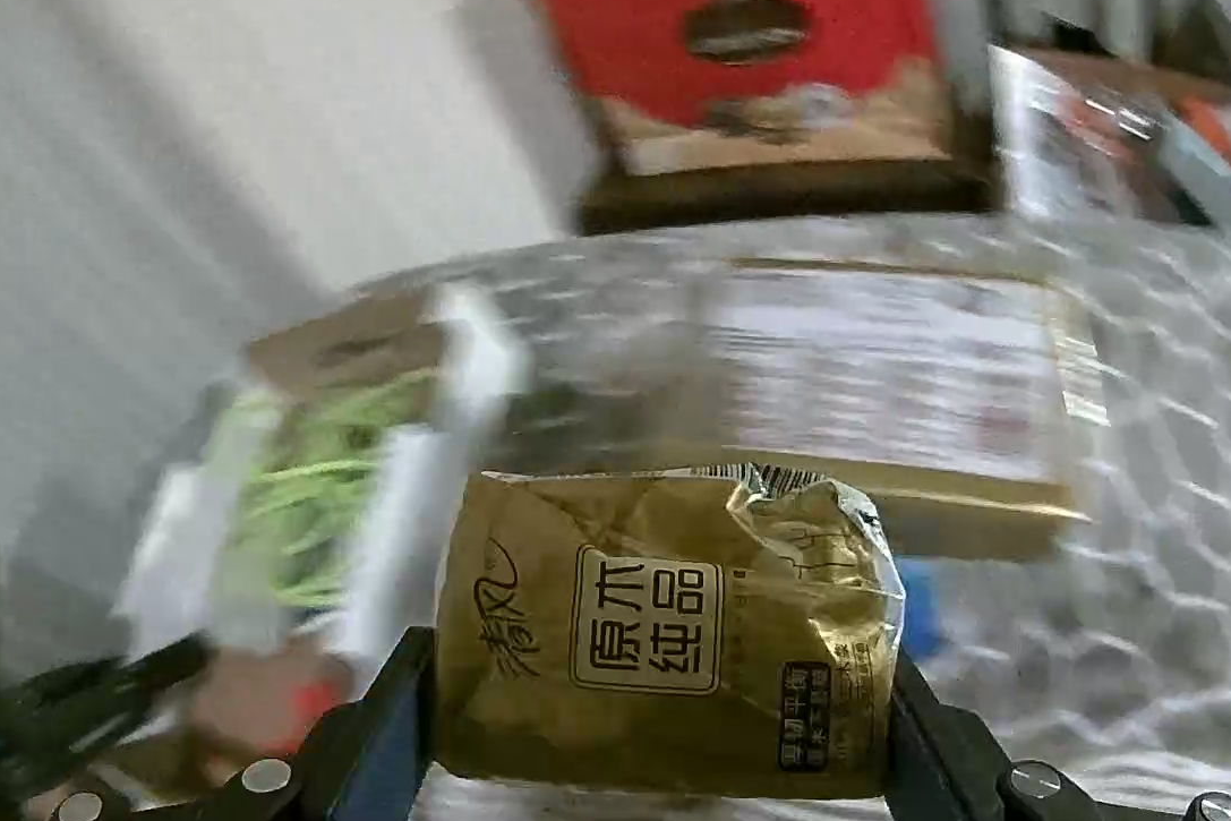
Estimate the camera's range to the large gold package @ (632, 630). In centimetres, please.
Approx. 9.5 cm

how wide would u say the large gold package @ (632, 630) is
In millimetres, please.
Approx. 46 mm

